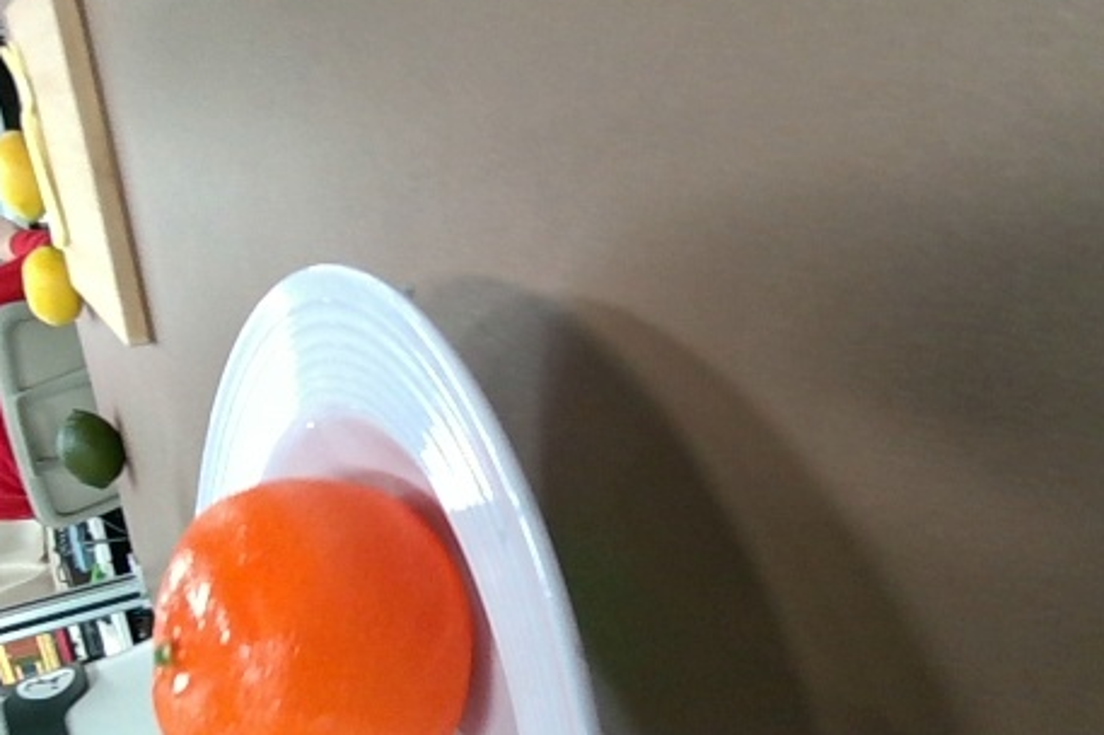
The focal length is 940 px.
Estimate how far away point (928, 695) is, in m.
0.134
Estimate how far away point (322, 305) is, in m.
0.188
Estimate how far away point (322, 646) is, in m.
0.183
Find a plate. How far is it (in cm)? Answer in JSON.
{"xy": [339, 385], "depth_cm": 19.9}
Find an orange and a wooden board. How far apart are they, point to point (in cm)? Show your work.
Orange: pixel (312, 608), depth ≈ 18.3 cm
Wooden board: pixel (44, 20), depth ≈ 62.2 cm
Gap across the image ≈ 47.7 cm
Depth gap = 62.2 − 18.3 = 43.9 cm
Total distance = √(gap across the image² + depth gap²) = √(47.7² + 43.9²) = 64.8 cm
